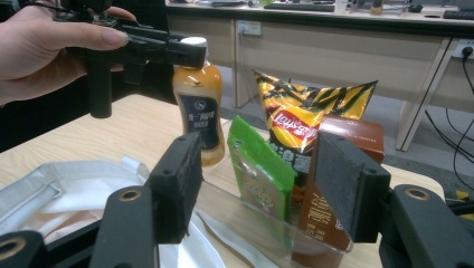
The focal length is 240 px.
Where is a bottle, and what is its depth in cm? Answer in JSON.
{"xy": [196, 83], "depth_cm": 27.0}
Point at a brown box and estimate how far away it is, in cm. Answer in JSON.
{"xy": [318, 222], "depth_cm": 24.9}
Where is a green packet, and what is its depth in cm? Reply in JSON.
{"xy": [265, 175], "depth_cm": 25.4}
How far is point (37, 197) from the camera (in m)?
0.29
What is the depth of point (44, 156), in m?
0.50
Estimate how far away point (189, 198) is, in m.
0.08
